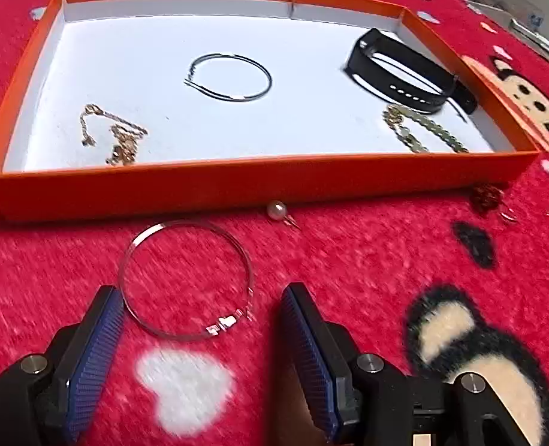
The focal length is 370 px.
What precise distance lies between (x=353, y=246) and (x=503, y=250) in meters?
0.101

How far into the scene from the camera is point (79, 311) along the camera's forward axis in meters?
0.114

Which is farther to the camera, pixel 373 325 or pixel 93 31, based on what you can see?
pixel 93 31

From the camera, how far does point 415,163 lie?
158 millimetres

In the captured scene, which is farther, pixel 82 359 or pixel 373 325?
pixel 373 325

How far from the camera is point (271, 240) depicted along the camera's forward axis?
0.150m

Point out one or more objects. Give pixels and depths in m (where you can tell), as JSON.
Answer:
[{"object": "gold chain", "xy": [114, 139]}, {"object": "orange tray", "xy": [261, 178], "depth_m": 0.139}, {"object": "green bead bracelet", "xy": [423, 133]}, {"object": "dark red trinket", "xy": [489, 197], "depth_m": 0.192}, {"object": "black fitness band", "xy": [405, 73]}, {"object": "silver hoop bangle", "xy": [187, 280]}]

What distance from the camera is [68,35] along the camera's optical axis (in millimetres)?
205

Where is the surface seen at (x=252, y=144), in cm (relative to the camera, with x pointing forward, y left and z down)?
(17.7, 1.1, -3.8)

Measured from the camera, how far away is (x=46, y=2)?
0.810 ft

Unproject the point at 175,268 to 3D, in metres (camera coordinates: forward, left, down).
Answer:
(0.134, 0.037, 0.017)

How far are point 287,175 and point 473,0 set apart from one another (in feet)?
6.780

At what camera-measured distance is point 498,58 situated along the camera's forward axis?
1.191 feet

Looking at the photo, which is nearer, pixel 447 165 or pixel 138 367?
pixel 138 367

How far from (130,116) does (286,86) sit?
0.310ft

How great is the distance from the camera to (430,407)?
74mm

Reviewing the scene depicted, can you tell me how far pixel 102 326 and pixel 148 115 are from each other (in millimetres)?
118

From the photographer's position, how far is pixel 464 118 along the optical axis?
24.5 centimetres
